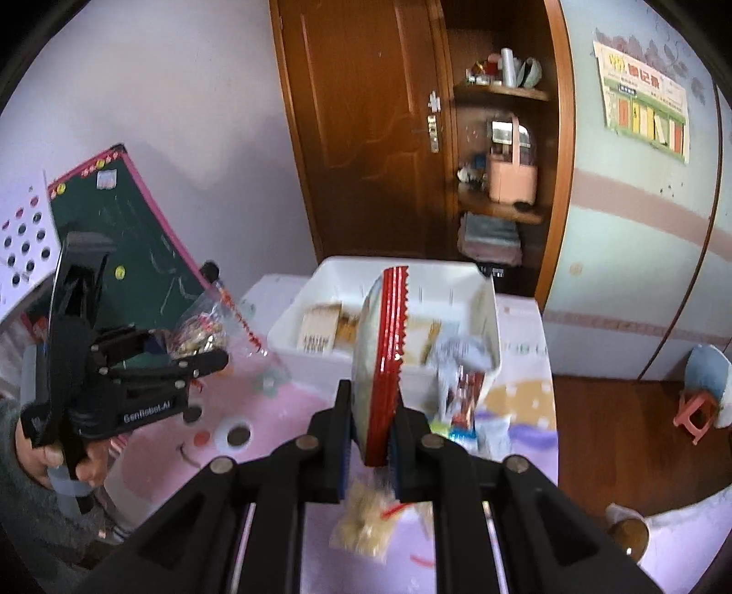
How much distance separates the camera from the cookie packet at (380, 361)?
Depth: 9.3 cm.
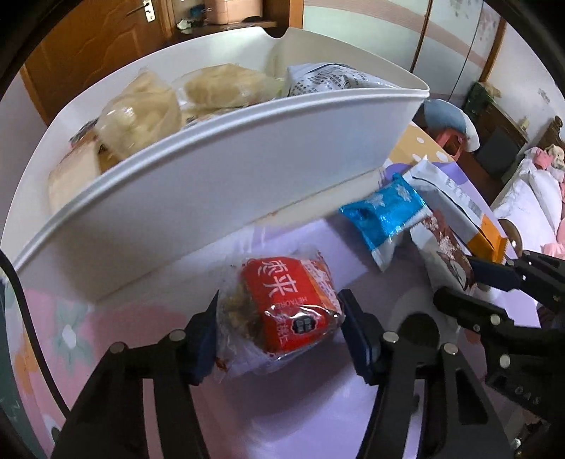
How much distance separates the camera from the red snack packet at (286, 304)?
Depth: 8.3 cm.
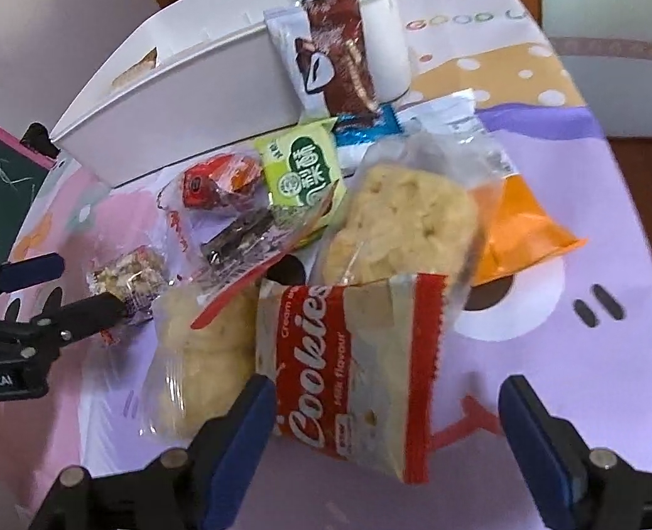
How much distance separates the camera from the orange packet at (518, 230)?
Depth: 14.6 cm.
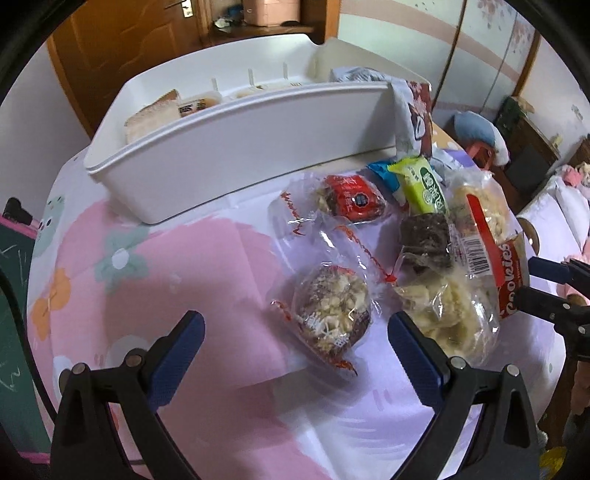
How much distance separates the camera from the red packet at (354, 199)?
Depth: 14.8 cm.
